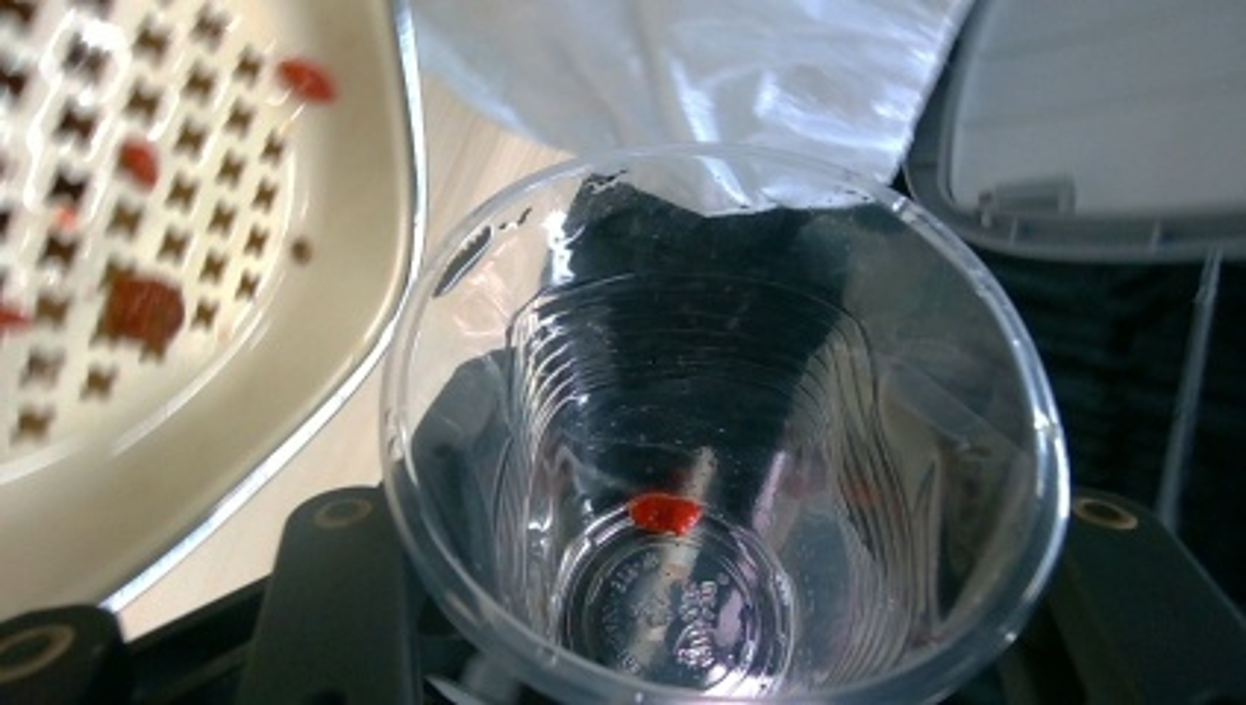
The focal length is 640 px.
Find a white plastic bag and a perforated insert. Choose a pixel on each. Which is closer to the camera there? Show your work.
White plastic bag: pixel (598, 74), depth: about 17.7 cm
Perforated insert: pixel (148, 74), depth: about 11.8 cm
Depths: 11.8 < 17.7
Closer: perforated insert
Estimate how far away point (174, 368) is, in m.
0.141
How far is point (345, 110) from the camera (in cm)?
15.2
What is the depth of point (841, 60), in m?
0.150
